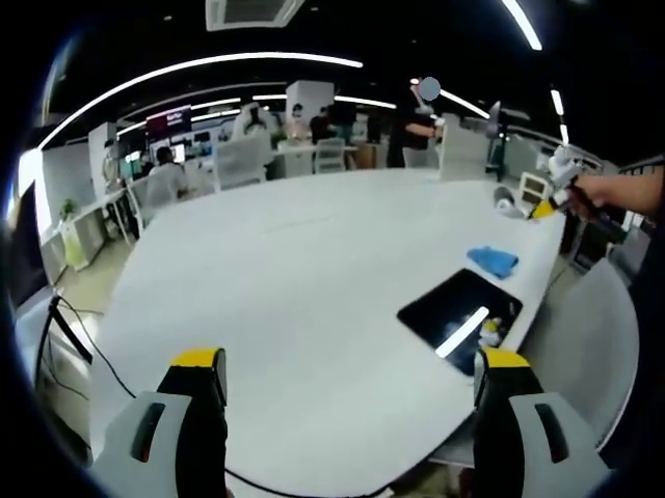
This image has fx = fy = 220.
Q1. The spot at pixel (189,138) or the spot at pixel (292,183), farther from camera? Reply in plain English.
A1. The spot at pixel (189,138), by depth.

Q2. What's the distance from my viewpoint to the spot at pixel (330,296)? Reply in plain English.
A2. Estimated at 37cm.

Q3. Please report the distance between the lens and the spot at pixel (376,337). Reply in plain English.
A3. The spot at pixel (376,337) sits about 29cm away.

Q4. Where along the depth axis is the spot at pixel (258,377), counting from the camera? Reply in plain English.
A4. About 23cm.

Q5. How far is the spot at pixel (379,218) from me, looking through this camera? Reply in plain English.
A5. That's 67cm.

